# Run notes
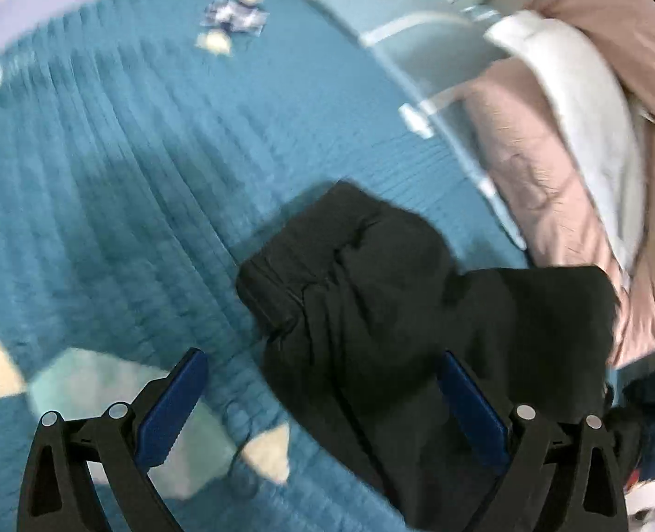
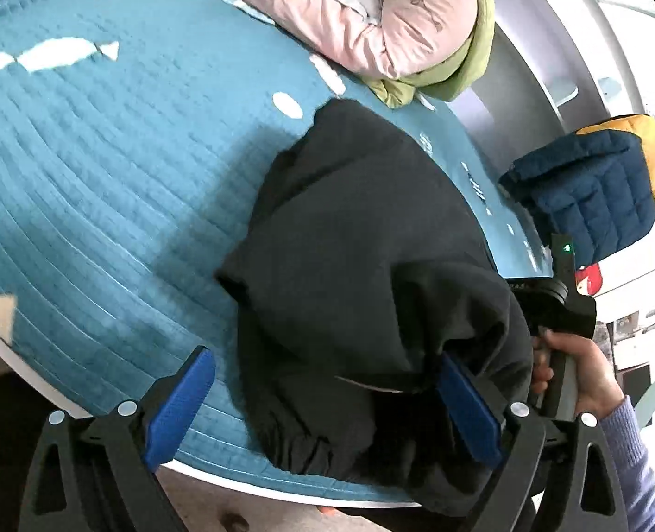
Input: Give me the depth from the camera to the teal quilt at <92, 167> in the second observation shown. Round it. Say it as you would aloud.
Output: fourteen centimetres
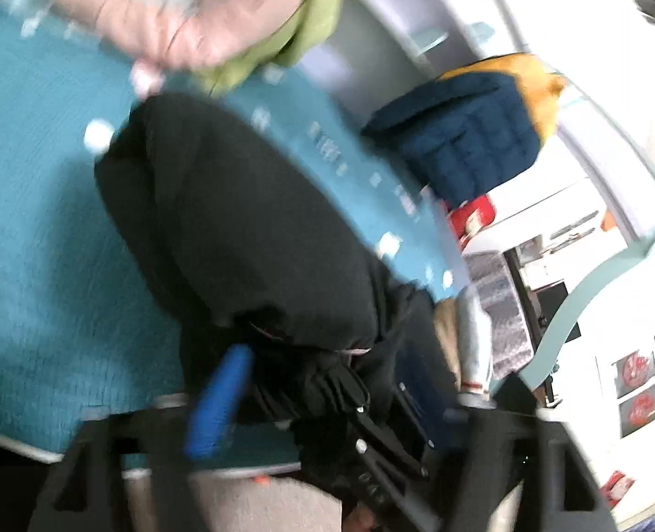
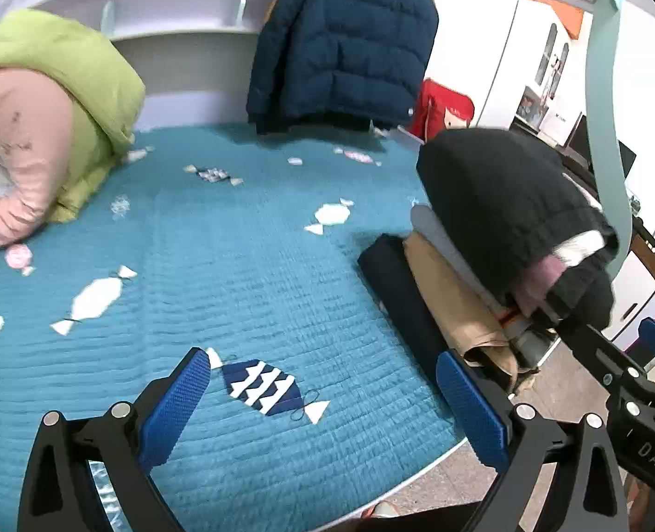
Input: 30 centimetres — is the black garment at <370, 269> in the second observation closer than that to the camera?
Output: yes
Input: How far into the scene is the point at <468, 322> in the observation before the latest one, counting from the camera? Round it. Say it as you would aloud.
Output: sixty centimetres
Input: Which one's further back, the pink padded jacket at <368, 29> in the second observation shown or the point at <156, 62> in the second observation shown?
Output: the pink padded jacket at <368, 29> in the second observation shown
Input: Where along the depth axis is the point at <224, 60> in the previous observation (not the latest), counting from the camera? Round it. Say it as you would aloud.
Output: thirty-eight centimetres
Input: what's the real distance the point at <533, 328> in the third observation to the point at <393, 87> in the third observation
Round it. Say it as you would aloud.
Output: one hundred ninety centimetres
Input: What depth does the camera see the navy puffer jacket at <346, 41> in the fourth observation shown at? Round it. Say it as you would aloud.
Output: sixty-eight centimetres
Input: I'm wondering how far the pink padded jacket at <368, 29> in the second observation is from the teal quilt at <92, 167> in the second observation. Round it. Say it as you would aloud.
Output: forty-six centimetres
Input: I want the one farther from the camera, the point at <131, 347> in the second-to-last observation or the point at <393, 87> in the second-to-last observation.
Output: the point at <393, 87> in the second-to-last observation
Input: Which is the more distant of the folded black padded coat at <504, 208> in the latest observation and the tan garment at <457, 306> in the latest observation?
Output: the tan garment
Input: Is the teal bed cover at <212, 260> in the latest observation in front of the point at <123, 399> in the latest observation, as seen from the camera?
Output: no
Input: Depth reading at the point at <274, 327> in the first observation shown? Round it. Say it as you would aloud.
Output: thirteen centimetres
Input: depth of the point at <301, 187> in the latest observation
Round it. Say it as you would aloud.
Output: seventy-one centimetres
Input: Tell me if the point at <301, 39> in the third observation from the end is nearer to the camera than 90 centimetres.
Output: yes
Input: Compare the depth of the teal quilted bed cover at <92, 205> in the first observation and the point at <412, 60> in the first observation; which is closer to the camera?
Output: the teal quilted bed cover at <92, 205> in the first observation
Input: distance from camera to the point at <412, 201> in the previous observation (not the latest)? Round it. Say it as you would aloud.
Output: one hundred twenty-five centimetres
